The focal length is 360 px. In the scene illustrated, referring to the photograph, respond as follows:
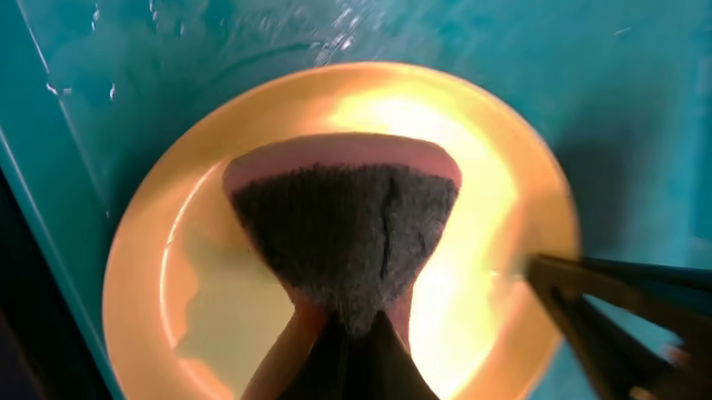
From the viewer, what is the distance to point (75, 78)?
119mm

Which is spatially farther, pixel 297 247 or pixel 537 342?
pixel 537 342

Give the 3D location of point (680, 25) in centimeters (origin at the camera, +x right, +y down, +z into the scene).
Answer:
(14.5, -8.0, 16.2)

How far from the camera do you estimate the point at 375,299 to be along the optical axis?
80mm

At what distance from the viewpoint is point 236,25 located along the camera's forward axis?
125mm

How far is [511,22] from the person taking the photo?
0.146 meters

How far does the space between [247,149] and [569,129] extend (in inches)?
5.56

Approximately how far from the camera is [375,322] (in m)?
0.081

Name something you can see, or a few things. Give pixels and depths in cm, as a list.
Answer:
- plate (488, 167): 15.7 cm

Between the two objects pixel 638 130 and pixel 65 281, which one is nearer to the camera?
pixel 65 281

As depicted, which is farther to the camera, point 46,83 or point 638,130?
point 638,130

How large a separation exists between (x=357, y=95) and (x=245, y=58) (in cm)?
4.2

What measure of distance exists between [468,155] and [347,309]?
9.7 centimetres

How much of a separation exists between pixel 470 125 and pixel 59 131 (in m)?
0.148

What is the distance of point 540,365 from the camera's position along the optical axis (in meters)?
0.173

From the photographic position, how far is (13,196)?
12.1cm

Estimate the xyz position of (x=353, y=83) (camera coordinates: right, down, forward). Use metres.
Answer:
(-0.002, -0.043, 0.133)

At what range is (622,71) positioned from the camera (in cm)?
16.2
